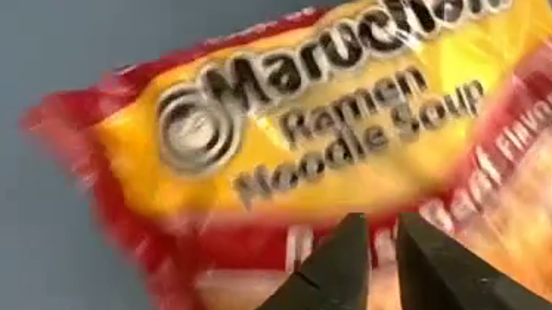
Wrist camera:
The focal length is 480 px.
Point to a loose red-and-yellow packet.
349,129
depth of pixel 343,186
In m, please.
0.116 m
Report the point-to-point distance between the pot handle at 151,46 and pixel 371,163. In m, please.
pot handle not visible
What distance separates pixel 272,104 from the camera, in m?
0.119 m
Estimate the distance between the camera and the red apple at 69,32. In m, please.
not in view
